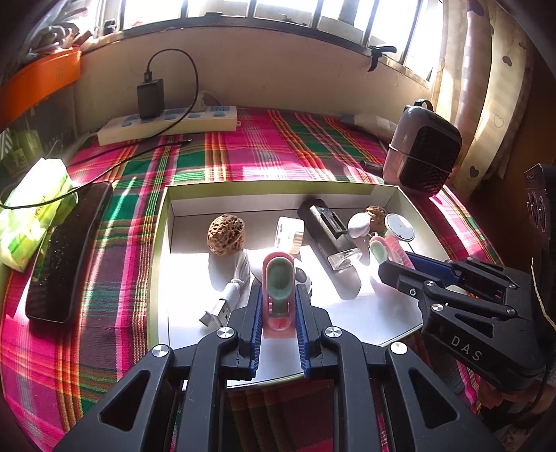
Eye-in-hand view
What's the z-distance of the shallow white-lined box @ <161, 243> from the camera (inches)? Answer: 5.2 inches
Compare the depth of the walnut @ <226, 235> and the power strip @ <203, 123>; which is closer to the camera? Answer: the walnut
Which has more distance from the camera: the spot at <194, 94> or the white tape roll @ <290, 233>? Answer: the spot at <194, 94>
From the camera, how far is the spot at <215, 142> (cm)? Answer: 28.4 centimetres
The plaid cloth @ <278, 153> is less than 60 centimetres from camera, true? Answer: yep
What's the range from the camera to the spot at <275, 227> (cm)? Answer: 18.9 centimetres
